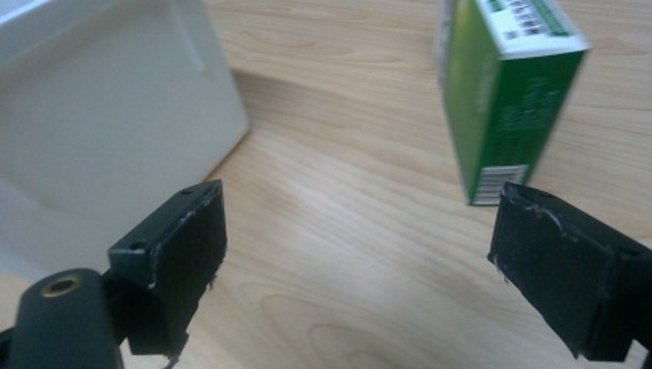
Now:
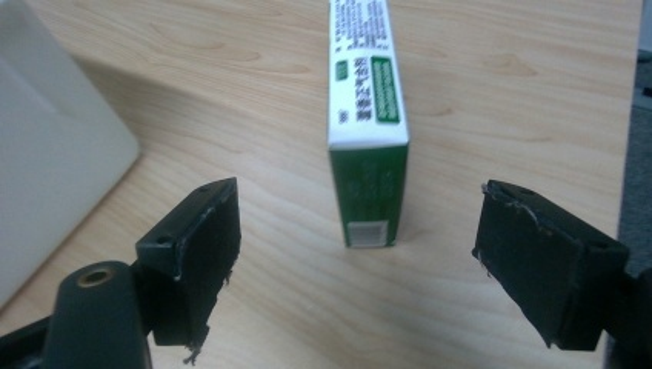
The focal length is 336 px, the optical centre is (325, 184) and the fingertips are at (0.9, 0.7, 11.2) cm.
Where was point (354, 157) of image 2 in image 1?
[524, 70]
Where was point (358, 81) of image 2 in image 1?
[516, 10]
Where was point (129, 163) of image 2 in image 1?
[239, 138]
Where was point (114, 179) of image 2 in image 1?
[228, 148]
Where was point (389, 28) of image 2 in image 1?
out of view
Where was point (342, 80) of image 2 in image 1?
[497, 11]
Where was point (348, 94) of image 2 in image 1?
[508, 19]
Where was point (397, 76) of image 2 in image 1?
[557, 4]
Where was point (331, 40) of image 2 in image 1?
out of view
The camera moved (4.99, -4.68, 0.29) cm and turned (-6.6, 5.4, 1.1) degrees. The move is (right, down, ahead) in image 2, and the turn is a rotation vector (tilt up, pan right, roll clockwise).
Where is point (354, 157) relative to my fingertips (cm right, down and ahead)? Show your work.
Same point in image 1: (524, 70)
Lens distortion: small
Corrected for the turn = (524, 70) rotated by (6.6, -5.4, -1.1) degrees = (489, 28)
Shift in x = 489 - 354 = 135 px
Pixels from centre = 489 - 325 = 164 px
Depth = (focal length · move right - pixels from centre · move ahead) / shift = (336 · 4.99 - 164 · 0.29) / 135 = (1676.64 - 47.56) / 135 = 1629.08 / 135 = 12.1 cm
Right of the camera = (x - centre x) · depth / focal length = (354 - 325) · 12.1 / 336 = 1.0 cm
Down from the camera = (y - centre y) · depth / focal length = (157 - 184) · 12.1 / 336 = -1.0 cm
From the fingertips = (right, down, depth) - fingertips = (1.0, -1.0, 12.1) - (0.9, 0.7, 11.2) = (0.1, -1.7, 0.9) cm
Would closing now pinch that exact spot? maybe
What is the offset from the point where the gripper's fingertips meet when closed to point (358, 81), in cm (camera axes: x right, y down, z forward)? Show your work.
Same point in image 1: (516, 10)
Lens distortion: small
Corrected for the turn = (516, 10) rotated by (6.6, -5.4, -1.1) degrees = (484, -36)
Shift in x = 484 - 358 = 126 px
Pixels from centre = 484 - 325 = 159 px
Depth = (focal length · move right - pixels from centre · move ahead) / shift = (336 · 4.99 - 159 · 0.29) / 126 = (1676.64 - 46.11) / 126 = 1630.53 / 126 = 12.9 cm
Right of the camera = (x - centre x) · depth / focal length = (358 - 325) · 12.9 / 336 = 1.3 cm
Down from the camera = (y - centre y) · depth / focal length = (81 - 184) · 12.9 / 336 = -4.0 cm
From the fingertips = (right, down, depth) - fingertips = (1.3, -4.0, 12.9) - (0.9, 0.7, 11.2) = (0.4, -4.7, 1.7) cm
Would closing now pinch that exact spot? no
